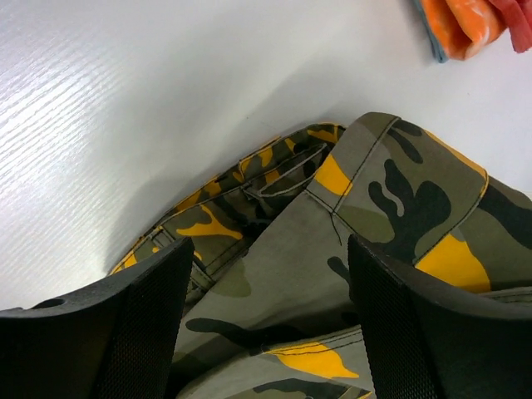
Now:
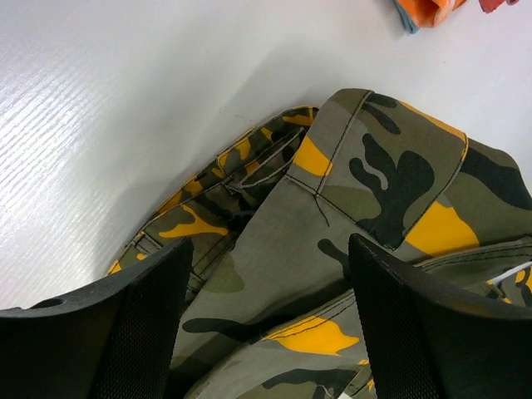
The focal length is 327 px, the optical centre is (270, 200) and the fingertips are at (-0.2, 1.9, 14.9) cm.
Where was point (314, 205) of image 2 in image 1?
[329, 223]
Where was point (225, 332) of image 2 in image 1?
[226, 335]
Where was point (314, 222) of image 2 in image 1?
[327, 239]
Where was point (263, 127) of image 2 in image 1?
[288, 138]
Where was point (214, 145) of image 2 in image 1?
[237, 150]
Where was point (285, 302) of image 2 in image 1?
[289, 314]
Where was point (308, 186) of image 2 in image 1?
[326, 203]
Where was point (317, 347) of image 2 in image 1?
[314, 370]
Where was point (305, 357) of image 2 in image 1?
[300, 372]
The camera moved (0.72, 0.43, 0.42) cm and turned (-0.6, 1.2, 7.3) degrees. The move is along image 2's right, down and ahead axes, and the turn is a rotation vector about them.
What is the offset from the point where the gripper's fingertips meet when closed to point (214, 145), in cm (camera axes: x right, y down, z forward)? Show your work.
Match in image 1: (237, 150)
Lens distortion: small
Without the rotation = (237, 150) rotated by (0.6, -1.2, -7.3) degrees = (224, 151)
Shift in x = 224 - 214 = 10 px
Pixels from centre = 224 - 270 = -46 px
Depth = (focal length * move right - pixels from centre * move ahead) / shift = (327 * 0.72 - (-46) * 0.42) / 10 = (235.44 - (-19.32)) / 10 = 254.76 / 10 = 25.5 cm
Right of the camera = (x - centre x) * depth / focal length = (214 - 270) * 25.5 / 327 = -4.4 cm
Down from the camera = (y - centre y) * depth / focal length = (145 - 200) * 25.5 / 327 = -4.3 cm
From the fingertips = (right, down, depth) - fingertips = (-4.4, -4.3, 25.5) - (-0.2, 1.9, 14.9) = (-4.2, -6.2, 10.6) cm
Between the fingers? no
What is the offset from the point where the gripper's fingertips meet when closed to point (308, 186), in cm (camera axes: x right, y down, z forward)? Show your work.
Match in image 1: (326, 203)
Lens distortion: small
Without the rotation = (326, 203) rotated by (0.6, -1.2, -7.3) degrees = (319, 193)
Shift in x = 319 - 308 = 11 px
Pixels from centre = 319 - 270 = 49 px
Depth = (focal length * move right - pixels from centre * move ahead) / shift = (327 * 0.72 - 49 * 0.42) / 11 = (235.44 - 20.58) / 11 = 214.86 / 11 = 19.5 cm
Right of the camera = (x - centre x) * depth / focal length = (308 - 270) * 19.5 / 327 = 2.3 cm
Down from the camera = (y - centre y) * depth / focal length = (186 - 200) * 19.5 / 327 = -0.8 cm
From the fingertips = (right, down, depth) - fingertips = (2.3, -0.8, 19.5) - (-0.2, 1.9, 14.9) = (2.5, -2.7, 4.6) cm
Between the fingers? no
